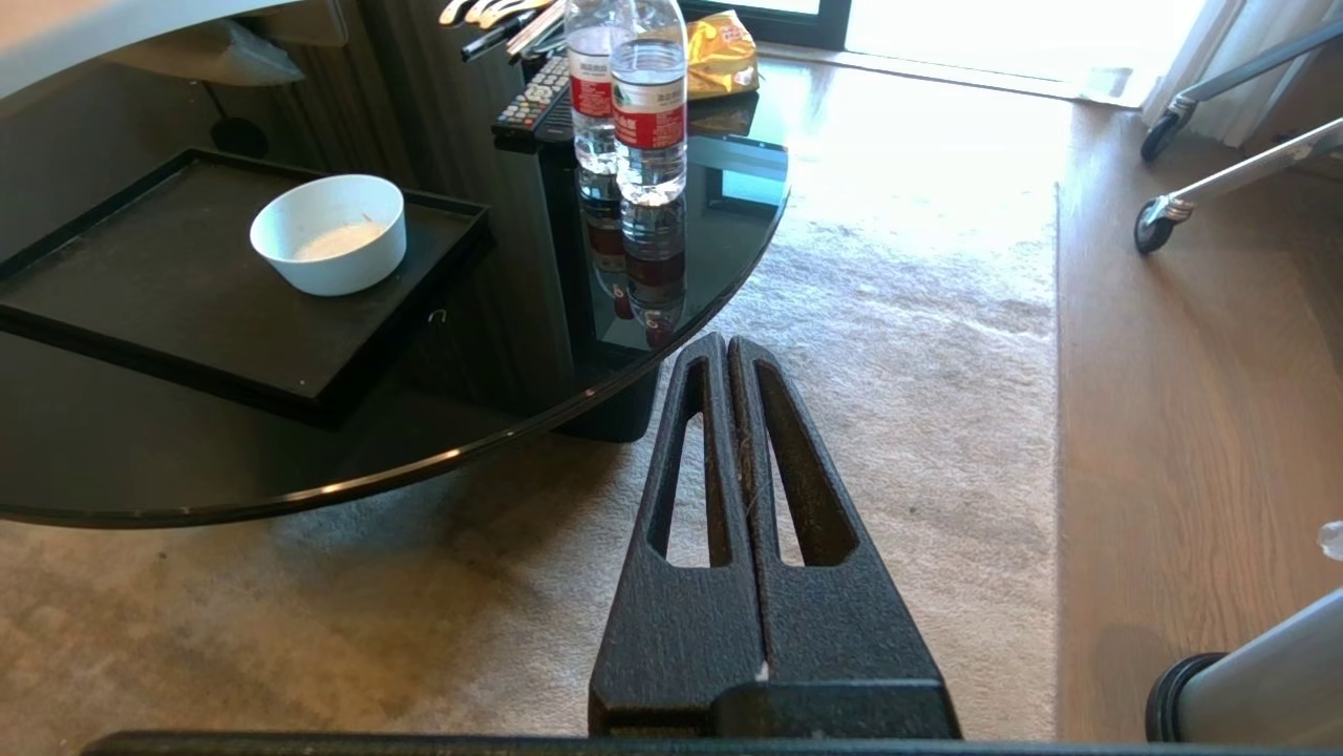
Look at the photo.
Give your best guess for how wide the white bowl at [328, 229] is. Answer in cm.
12.2cm.
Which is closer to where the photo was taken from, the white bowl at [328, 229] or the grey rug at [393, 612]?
The white bowl.
